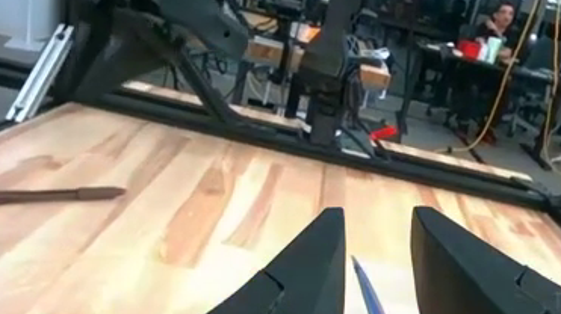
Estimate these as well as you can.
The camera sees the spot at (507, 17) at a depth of 3.76 m.
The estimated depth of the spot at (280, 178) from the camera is 0.63 m.
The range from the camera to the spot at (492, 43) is 3.68 m.
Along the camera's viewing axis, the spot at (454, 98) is 4.08 m out.
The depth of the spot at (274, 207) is 0.55 m.
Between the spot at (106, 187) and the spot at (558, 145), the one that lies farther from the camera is the spot at (558, 145).
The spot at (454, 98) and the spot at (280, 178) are 3.80 m apart.
